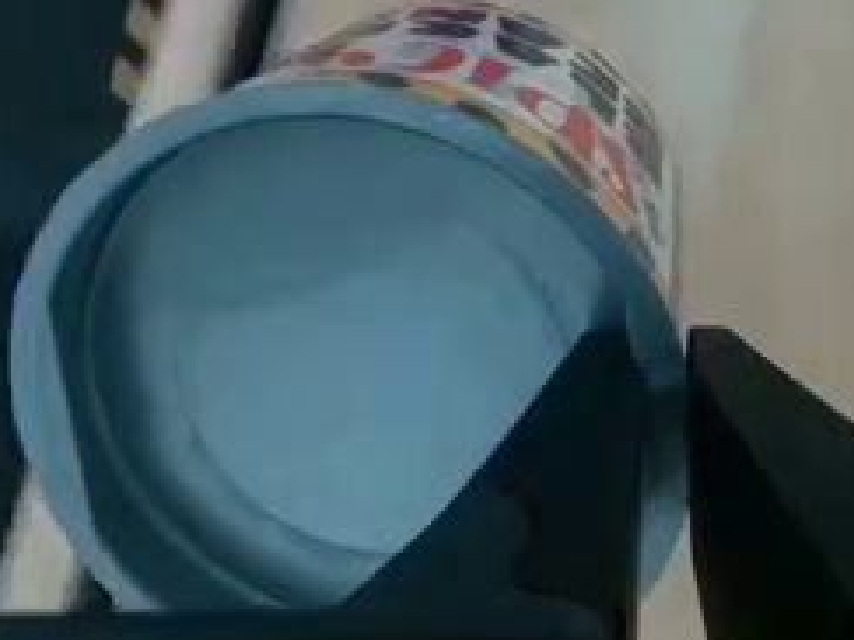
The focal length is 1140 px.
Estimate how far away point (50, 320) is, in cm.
10.4
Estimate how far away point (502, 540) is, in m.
0.066
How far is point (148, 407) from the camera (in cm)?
11.3
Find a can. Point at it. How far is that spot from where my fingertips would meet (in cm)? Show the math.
Where the fingertips would meet: pixel (658, 385), depth ≈ 11.0 cm
Can: pixel (337, 257), depth ≈ 10.9 cm
Ahead = object depth - fingertip depth = 10.9 - 11.0 = -0.1 cm
Right of the fingertips ≈ -3.1 cm
Down from the fingertips ≈ -1.2 cm
Distance = √(ahead² + right² + down²) = √((-0.1)² + (-3.1)² + (-1.2)²) = 3.3 cm
